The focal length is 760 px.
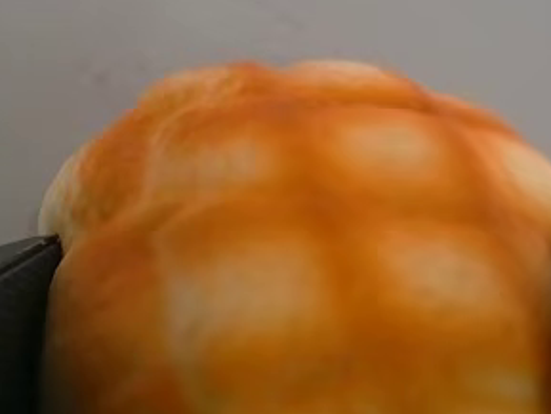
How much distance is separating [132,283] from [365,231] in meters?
0.024

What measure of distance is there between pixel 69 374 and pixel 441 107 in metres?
0.056

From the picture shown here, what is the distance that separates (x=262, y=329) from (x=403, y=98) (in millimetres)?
41

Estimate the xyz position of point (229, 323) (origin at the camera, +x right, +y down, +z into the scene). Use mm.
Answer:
(-4, 11, 71)

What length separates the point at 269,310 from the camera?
0.234ft

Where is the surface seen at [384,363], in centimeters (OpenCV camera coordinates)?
(1.0, 1.5, 7.1)

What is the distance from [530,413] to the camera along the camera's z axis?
0.252 ft

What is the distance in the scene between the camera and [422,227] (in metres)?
0.081

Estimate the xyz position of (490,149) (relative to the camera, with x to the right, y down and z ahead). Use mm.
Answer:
(27, -7, 94)

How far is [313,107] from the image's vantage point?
0.288 ft

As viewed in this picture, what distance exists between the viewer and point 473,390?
0.074 meters

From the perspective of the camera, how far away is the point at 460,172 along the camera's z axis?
0.088m

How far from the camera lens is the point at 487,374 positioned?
2.96 inches

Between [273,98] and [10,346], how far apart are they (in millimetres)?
41

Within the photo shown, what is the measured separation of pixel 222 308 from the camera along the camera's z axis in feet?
0.235

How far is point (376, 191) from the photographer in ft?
0.267

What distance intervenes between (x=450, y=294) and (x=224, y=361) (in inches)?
0.95
